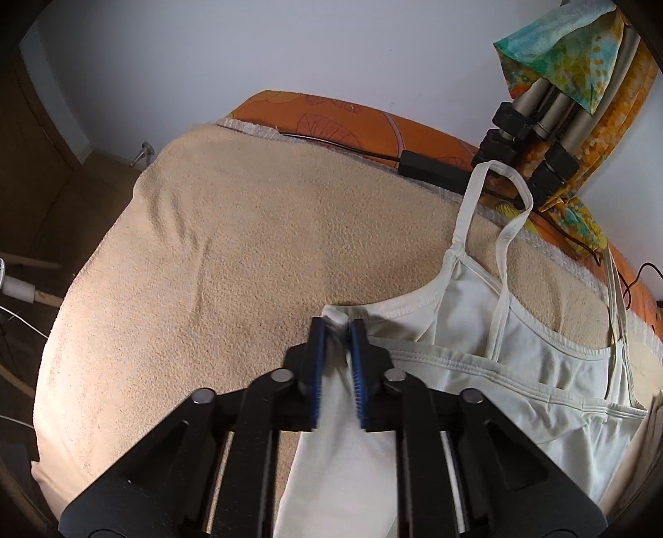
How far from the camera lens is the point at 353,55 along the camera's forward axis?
0.191 m

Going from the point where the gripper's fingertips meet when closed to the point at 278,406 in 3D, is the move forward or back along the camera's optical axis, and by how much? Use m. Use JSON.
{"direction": "back", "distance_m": 0.063}

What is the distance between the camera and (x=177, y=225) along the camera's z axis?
0.161 meters

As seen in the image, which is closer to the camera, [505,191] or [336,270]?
[336,270]

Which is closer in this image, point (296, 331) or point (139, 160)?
point (296, 331)

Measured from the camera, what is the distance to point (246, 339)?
0.428ft

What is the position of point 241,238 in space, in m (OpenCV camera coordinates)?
(-0.056, -0.014, 0.156)

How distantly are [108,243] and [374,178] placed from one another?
0.725 feet

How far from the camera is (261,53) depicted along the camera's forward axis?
0.220 m

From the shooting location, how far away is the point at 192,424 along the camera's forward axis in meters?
0.051

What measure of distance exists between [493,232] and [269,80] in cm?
29.9

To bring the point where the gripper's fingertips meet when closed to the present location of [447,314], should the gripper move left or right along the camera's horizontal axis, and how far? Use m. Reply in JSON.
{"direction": "right", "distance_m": 0.070}

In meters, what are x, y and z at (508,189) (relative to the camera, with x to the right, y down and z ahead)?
(0.164, -0.065, 0.185)

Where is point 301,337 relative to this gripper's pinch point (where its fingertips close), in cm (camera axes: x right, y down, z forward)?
(-1.6, 0.5, 0.3)

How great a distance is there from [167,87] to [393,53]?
0.403 metres

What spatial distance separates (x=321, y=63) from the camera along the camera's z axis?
8.34 inches

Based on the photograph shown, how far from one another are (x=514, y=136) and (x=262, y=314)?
0.726ft

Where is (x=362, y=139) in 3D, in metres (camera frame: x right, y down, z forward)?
(0.032, -0.115, 0.222)

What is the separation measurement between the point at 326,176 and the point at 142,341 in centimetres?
16.9

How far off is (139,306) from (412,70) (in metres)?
0.294

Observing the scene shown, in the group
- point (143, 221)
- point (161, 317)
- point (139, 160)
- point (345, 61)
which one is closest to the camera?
point (161, 317)

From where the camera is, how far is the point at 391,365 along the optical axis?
8.5 cm

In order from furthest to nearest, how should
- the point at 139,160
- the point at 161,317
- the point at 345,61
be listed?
1. the point at 139,160
2. the point at 345,61
3. the point at 161,317

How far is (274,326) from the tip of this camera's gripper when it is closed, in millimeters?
32

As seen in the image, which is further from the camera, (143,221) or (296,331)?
(143,221)

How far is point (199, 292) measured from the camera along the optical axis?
5.50 inches

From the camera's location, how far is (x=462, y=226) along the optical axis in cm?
16.0
